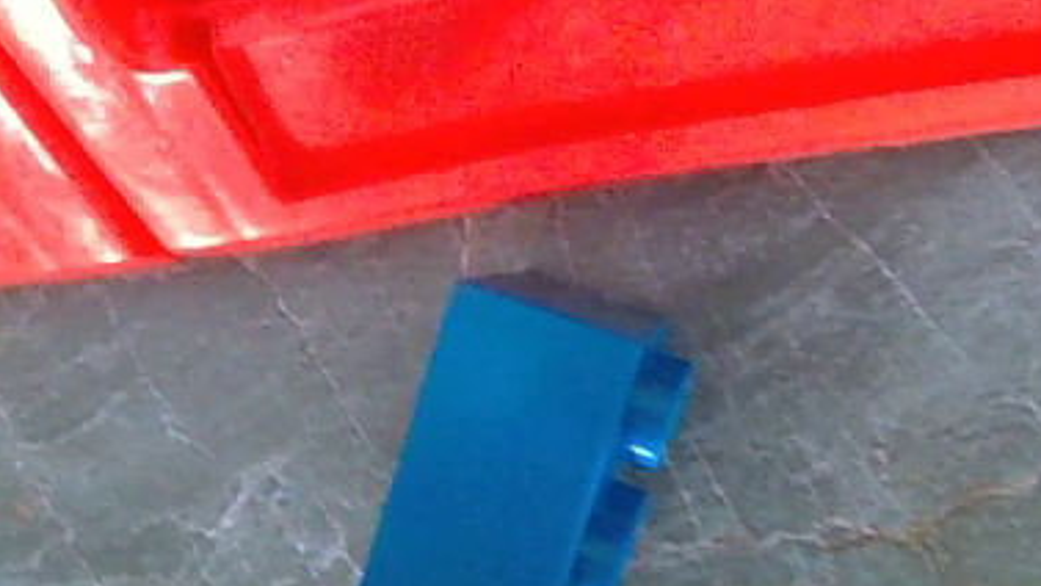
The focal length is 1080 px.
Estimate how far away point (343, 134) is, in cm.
9.8
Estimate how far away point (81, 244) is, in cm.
10.6
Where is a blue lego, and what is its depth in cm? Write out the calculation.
Location: (484, 554)
Endpoints: (387, 494), (622, 576)
Apparent size = √((622 - 387)² + (576 - 494)²) = 249 px
Actual size ≈ 2.5 cm
Depth = focal length · actual size / apparent size = 1080 · 2.5 / 249 = 10.8 cm
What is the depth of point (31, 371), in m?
0.149
